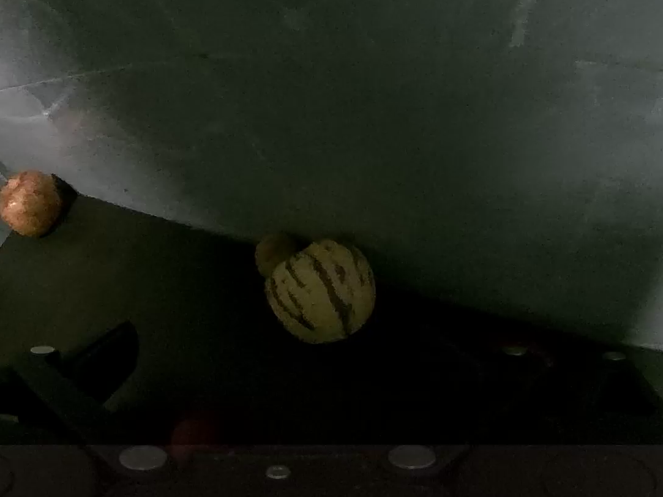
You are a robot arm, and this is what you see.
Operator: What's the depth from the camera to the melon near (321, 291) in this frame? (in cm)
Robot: 19.9 cm
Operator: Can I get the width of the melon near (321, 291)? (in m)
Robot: 0.049 m
